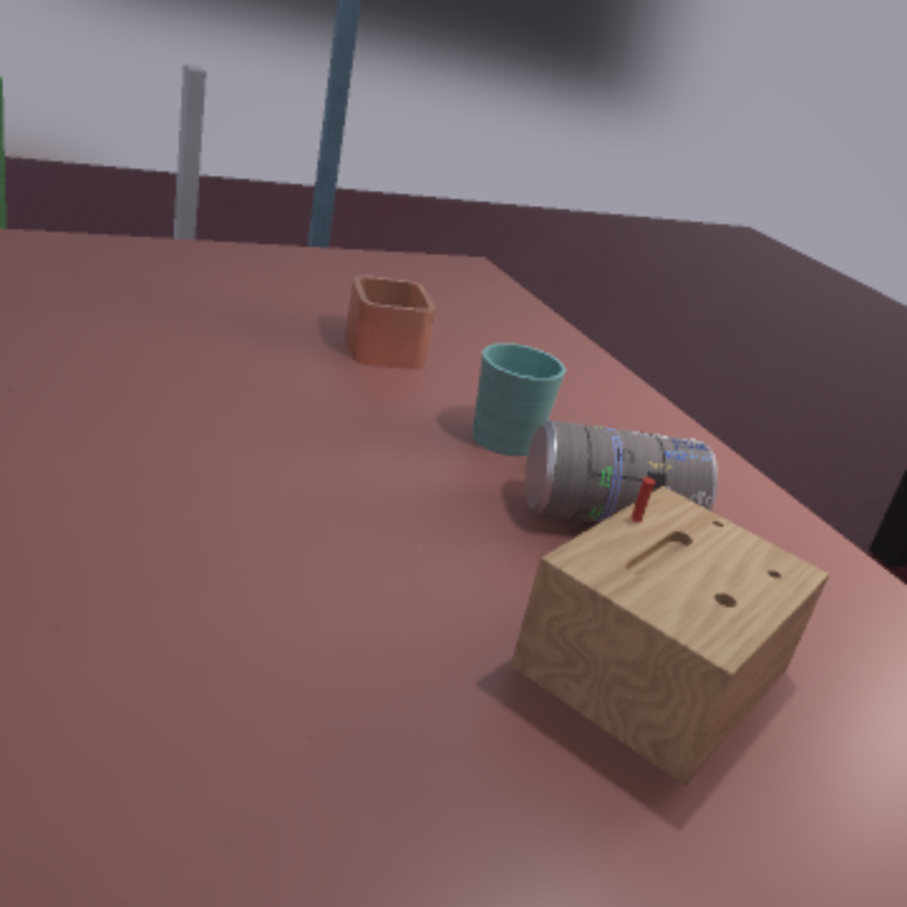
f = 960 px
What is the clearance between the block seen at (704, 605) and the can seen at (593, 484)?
4.2 cm
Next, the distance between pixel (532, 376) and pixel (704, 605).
32.1 cm
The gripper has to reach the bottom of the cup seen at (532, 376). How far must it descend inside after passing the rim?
6.3 cm
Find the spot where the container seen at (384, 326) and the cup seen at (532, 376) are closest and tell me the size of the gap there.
9.9 cm
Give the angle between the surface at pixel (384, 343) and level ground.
90°
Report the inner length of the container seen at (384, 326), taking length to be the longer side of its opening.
6.4 cm
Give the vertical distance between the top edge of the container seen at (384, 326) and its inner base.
4.9 cm
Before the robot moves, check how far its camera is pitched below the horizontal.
28°
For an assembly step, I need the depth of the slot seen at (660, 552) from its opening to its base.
0.6 cm
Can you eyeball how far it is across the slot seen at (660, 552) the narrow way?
1.3 cm
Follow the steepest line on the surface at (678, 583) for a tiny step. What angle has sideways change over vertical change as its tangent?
90°
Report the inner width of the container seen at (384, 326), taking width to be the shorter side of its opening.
5.4 cm
